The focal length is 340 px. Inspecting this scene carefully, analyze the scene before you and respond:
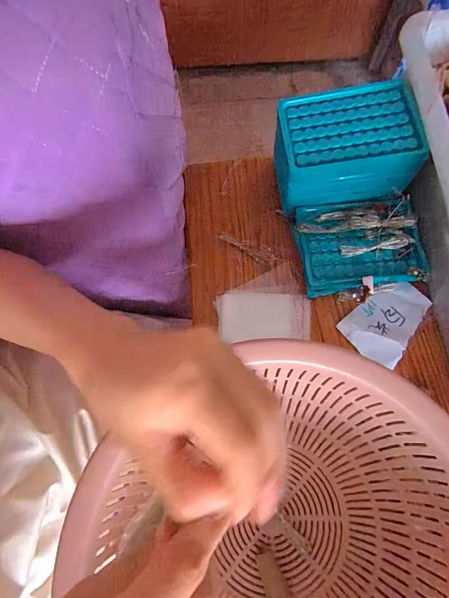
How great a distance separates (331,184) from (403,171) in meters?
0.07

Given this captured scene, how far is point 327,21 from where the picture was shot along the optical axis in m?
1.09

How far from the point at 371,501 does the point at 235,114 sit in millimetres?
1142

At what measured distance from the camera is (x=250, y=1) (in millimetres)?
969

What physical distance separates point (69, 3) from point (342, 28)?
1260 mm

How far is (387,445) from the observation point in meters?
0.28

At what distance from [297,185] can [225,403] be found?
0.892ft

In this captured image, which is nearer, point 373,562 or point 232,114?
point 373,562

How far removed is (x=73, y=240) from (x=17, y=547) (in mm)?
255

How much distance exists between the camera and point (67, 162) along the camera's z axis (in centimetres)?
24.2

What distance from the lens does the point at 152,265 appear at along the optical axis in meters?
0.36

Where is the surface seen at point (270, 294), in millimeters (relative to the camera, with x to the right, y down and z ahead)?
(52, -5, 379)

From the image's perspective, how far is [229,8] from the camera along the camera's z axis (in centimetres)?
99.8

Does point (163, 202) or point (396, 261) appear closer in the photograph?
point (163, 202)

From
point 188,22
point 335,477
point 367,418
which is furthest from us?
point 188,22

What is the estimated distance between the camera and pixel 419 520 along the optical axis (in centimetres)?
26.6

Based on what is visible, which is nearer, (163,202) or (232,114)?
(163,202)

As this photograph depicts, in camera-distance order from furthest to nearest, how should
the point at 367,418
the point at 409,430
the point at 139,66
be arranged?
the point at 367,418, the point at 409,430, the point at 139,66

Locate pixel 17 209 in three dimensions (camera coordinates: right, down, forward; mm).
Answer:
(-171, -74, 277)

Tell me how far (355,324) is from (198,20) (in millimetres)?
1169

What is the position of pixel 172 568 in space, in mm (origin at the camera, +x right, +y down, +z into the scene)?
(-20, 103, 129)

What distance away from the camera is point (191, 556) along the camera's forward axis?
0.13 metres

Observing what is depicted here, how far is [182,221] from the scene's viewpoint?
14.92 inches
